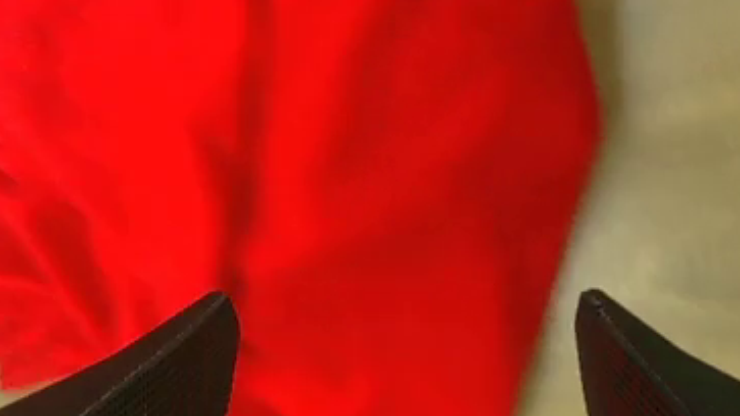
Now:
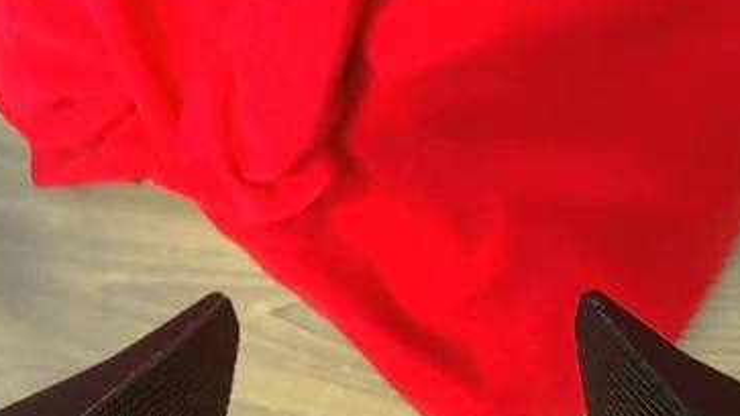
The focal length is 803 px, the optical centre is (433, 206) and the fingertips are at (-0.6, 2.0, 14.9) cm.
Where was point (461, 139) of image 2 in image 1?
[321, 318]
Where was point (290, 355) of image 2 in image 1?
out of view
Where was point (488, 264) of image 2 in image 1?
[358, 405]
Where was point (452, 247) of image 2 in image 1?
[331, 395]
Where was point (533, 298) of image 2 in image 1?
out of view
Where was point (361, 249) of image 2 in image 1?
[267, 404]
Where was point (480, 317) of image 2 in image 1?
out of view
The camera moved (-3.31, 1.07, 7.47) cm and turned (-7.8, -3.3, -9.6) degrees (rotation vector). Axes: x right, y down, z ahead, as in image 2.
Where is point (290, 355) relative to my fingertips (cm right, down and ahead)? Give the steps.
Same point in image 1: out of view, so can't triangulate
Depth ≈ 30.4 cm
Right of the camera = (x − centre x) × depth / focal length = (290 − 433) × 30.4 / 803 = -5.4 cm
Down from the camera = (y − centre y) × depth / focal length = (355 − 206) × 30.4 / 803 = 5.6 cm
From the fingertips = (right, down, depth) − fingertips = (-5.4, 5.6, 30.4) − (-0.6, 2.0, 14.9) = (-4.8, 3.6, 15.5) cm
Would closing now pinch that exact spot? no
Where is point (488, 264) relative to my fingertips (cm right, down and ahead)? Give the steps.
Same point in image 1: (358, 405)
Lens distortion: small
Corrected for the turn = (358, 405) rotated by (7.8, 3.3, 9.6) degrees = (383, 281)
Shift in x = 383 − 488 = -105 px
Pixels from centre = 383 − 433 = -50 px
Depth = (focal length × move right − pixels from centre × move ahead) / shift = (803 × (-3.31) − (-50) × 7.47) / (-105) = (-2657.93 − (-373.5)) / (-105) = -2284.43 / (-105) = 21.8 cm
Right of the camera = (x − centre x) × depth / focal length = (488 − 433) × 21.8 / 803 = 1.5 cm
Down from the camera = (y − centre y) × depth / focal length = (264 − 206) × 21.8 / 803 = 1.6 cm
From the fingertips = (right, down, depth) − fingertips = (1.5, 1.6, 21.8) − (-0.6, 2.0, 14.9) = (2.1, -0.4, 6.9) cm
Would closing now pinch that exact spot? no
